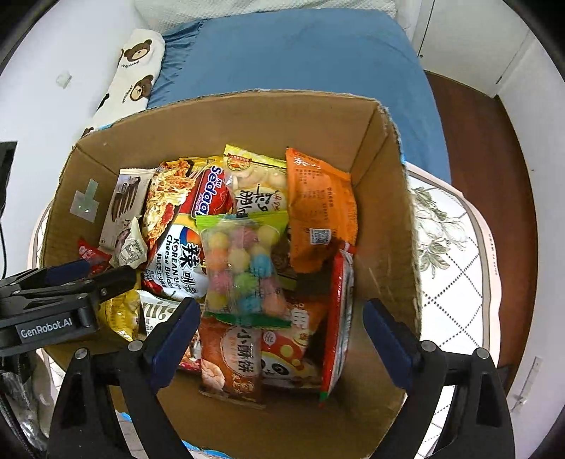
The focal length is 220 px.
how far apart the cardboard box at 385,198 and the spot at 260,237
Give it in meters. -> 0.09 m.
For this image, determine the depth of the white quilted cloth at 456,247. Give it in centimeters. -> 20 cm.
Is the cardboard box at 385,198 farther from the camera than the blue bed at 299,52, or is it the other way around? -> The blue bed.
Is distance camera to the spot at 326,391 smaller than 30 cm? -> Yes.
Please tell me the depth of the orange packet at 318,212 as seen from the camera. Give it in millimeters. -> 167 mm.
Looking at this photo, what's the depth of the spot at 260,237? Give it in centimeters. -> 16 cm.
